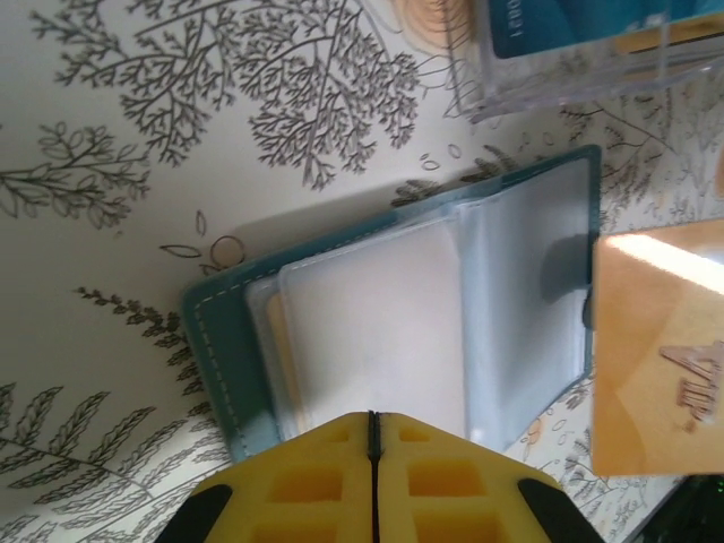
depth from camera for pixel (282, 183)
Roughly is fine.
I'd estimate 10 centimeters.

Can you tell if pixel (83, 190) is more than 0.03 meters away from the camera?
yes

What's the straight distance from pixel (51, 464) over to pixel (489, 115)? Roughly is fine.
Approximately 14 centimeters.

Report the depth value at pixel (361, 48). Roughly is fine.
That's 10 centimeters.

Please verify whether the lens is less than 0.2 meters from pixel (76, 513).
yes

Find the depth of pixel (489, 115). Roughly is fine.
Maybe 13 centimeters.

